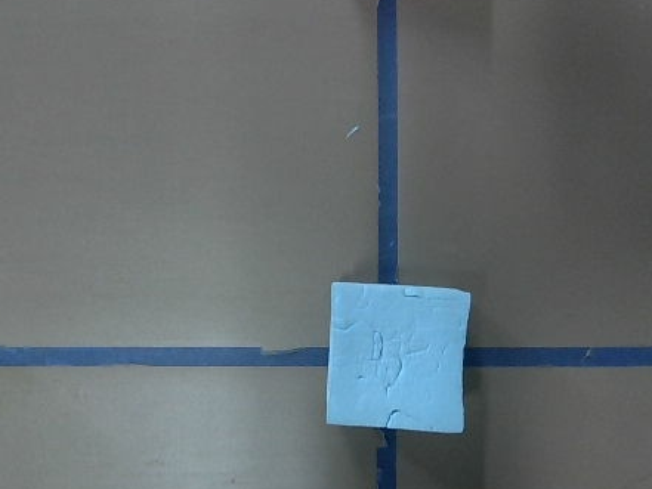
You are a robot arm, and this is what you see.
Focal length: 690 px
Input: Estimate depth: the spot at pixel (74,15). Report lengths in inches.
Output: 14.0 in
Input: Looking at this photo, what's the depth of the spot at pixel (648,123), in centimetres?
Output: 34.4 cm
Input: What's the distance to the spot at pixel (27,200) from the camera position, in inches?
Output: 14.0 in
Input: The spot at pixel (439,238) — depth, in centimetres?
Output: 34.6 cm
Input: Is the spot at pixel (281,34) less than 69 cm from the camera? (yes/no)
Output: yes
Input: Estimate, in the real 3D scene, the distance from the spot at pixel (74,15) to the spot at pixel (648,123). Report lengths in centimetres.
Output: 29.3 cm
